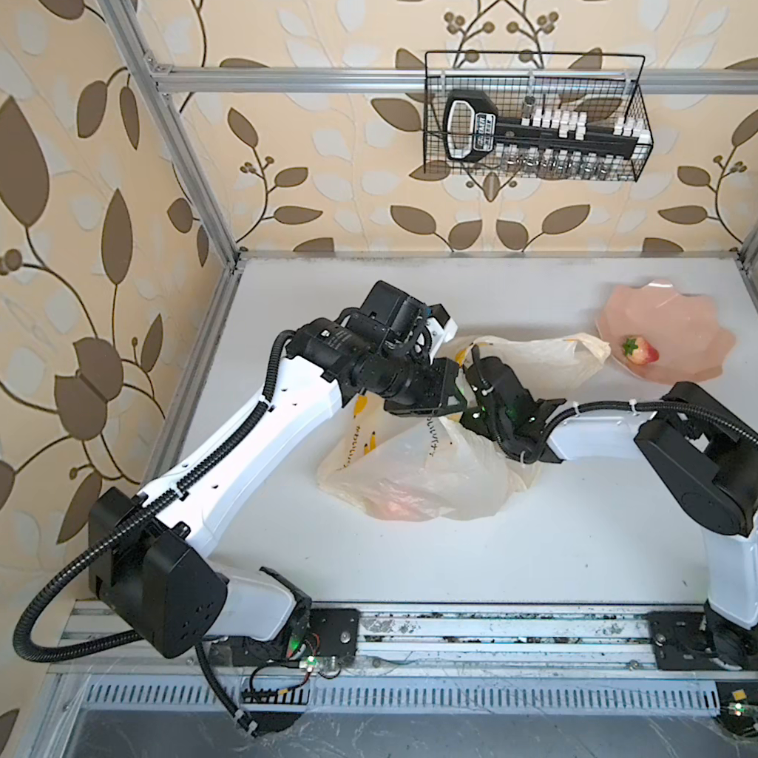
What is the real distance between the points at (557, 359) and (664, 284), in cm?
38.5
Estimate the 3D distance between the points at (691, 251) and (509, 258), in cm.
42.0
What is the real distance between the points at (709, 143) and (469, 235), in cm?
51.3
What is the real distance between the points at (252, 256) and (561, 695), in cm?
102.6
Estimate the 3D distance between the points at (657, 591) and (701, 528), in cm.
33.2
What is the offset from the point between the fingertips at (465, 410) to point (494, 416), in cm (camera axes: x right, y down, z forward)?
4.0, 0.8, 0.1
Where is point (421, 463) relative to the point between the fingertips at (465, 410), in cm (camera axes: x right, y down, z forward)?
-6.0, 7.2, 0.1
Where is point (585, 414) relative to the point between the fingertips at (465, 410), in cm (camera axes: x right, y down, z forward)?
14.4, -1.2, -8.7
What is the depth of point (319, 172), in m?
1.096
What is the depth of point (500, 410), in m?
0.748
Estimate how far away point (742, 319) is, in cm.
111.8
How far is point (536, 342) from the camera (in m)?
0.827
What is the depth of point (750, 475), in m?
0.519
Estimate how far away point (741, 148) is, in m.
1.048
